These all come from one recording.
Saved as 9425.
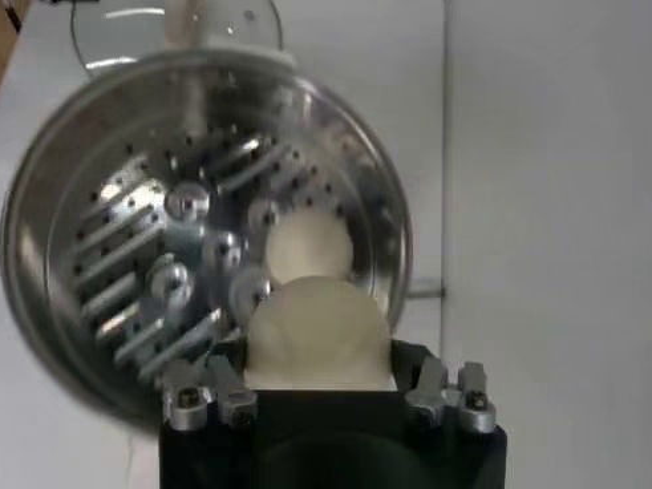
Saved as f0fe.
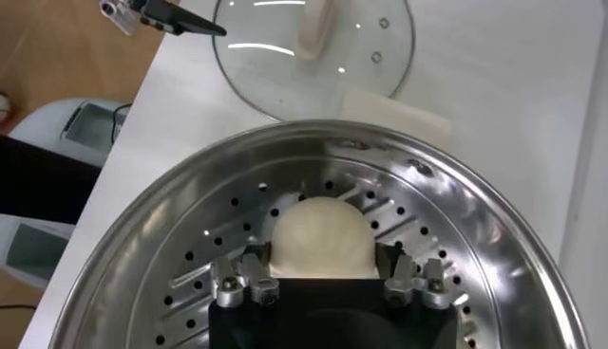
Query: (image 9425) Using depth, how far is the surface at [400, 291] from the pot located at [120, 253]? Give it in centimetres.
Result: The distance separating the surface at [400, 291] and the pot located at [120, 253] is roughly 23.1cm.
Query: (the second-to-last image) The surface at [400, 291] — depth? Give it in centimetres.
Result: The distance between the camera and the surface at [400, 291] comes out to 34.2cm.
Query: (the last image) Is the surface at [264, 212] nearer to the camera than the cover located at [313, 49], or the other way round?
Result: In the depth comparison of the cover located at [313, 49] and the surface at [264, 212], the closer one is the surface at [264, 212].
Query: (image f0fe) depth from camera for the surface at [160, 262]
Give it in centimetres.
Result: Seen from the camera, the surface at [160, 262] lies at a depth of 24.1cm.
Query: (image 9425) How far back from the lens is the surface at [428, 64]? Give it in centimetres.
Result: The scene depth at the surface at [428, 64] is 70.3cm.
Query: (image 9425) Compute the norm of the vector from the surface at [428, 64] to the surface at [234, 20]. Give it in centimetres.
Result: Straight-line distance, the surface at [428, 64] to the surface at [234, 20]: 30.4cm.
